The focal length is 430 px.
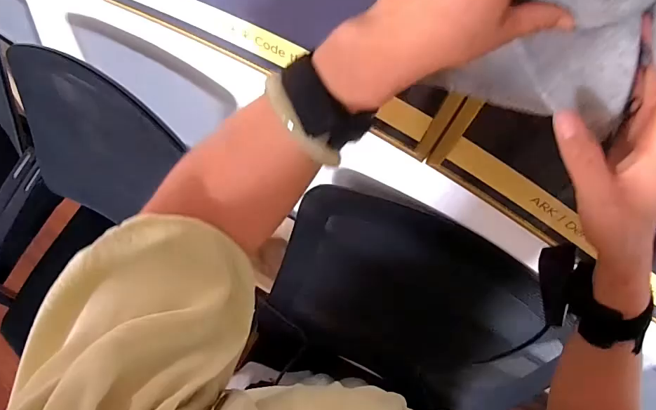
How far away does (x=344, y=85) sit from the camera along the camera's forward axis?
9.65 inches

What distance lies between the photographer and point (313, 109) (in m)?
0.246

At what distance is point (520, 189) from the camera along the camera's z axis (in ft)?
1.355

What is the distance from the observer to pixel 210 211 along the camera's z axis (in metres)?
0.271

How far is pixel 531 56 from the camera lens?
0.832ft

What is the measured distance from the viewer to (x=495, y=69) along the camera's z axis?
28.0cm

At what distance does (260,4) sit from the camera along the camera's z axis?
39.0 centimetres

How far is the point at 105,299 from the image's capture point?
228mm

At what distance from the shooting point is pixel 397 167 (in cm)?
57.1
